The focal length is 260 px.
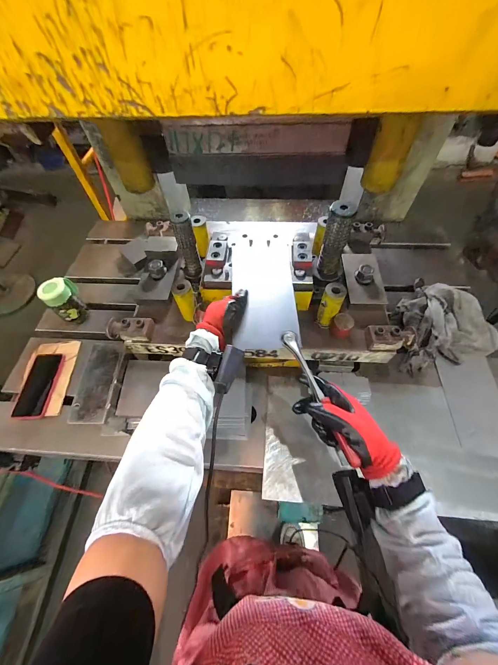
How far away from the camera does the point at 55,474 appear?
1.269m

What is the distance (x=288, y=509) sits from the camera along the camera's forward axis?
1124 millimetres

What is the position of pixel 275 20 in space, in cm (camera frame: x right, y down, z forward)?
(0.8, -10.1, 8.6)

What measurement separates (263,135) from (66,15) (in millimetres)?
266

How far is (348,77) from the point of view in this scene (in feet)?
0.315

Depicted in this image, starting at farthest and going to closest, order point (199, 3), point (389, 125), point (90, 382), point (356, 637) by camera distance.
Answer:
point (90, 382) > point (389, 125) > point (356, 637) > point (199, 3)

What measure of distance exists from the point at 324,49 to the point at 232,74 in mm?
33

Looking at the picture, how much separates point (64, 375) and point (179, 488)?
57.2 cm

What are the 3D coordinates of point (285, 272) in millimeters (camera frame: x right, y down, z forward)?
(76, -123, 544)

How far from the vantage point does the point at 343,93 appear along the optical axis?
100 mm

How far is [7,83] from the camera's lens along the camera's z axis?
0.343ft

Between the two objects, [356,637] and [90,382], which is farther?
[90,382]

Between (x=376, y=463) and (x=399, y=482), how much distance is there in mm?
31

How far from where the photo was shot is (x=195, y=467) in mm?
314

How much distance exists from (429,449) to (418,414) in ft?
0.231

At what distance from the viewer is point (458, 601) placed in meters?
0.281

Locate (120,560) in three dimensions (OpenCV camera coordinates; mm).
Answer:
(-103, 183, 211)

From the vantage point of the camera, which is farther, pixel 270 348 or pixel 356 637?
pixel 270 348

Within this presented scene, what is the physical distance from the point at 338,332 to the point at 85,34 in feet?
1.673

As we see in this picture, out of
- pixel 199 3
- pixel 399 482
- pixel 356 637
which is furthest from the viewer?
pixel 399 482

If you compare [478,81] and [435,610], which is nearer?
[478,81]

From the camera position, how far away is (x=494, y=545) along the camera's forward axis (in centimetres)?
135.5

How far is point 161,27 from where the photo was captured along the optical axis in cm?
8.9
